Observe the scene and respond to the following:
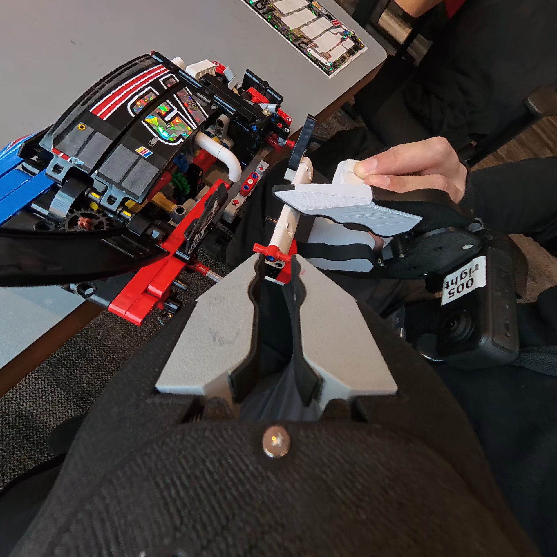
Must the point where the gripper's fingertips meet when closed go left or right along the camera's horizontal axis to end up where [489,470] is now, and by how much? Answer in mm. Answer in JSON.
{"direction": "right", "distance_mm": 45}

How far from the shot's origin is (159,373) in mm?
67

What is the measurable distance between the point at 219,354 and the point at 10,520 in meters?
0.284

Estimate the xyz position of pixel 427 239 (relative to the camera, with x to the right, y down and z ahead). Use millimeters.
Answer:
(109, -29, 171)

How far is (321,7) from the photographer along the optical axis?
1.278 feet

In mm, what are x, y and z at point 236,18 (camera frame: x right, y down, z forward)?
(-54, -332, 298)

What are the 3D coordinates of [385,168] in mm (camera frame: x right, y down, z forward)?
(75, -77, 164)

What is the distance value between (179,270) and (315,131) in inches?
59.89

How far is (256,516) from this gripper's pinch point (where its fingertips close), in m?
0.125

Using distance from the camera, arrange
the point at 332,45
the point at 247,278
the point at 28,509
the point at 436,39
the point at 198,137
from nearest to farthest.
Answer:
1. the point at 247,278
2. the point at 198,137
3. the point at 28,509
4. the point at 332,45
5. the point at 436,39

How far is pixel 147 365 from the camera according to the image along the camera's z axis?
0.070 meters

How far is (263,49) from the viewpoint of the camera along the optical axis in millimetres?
298

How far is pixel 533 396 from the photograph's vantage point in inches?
6.06

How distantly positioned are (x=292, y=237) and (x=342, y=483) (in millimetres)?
133

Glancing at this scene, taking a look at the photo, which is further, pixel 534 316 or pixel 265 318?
pixel 265 318

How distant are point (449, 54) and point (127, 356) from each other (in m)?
1.478

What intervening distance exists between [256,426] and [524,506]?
214 millimetres

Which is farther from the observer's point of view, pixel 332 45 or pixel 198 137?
pixel 332 45

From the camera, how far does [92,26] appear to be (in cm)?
21.6

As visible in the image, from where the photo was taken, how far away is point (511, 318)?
146mm

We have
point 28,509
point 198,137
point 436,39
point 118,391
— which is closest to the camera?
point 118,391

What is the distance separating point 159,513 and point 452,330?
0.188m

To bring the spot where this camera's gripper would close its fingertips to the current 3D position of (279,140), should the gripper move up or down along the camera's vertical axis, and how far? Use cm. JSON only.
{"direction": "up", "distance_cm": 11.5}

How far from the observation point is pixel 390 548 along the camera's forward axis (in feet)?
0.123

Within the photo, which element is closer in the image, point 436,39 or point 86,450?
point 86,450

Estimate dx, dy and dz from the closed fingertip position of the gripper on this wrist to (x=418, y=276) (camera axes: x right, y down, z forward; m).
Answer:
(0.129, 0.013, 0.062)

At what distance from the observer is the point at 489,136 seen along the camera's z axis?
844 mm
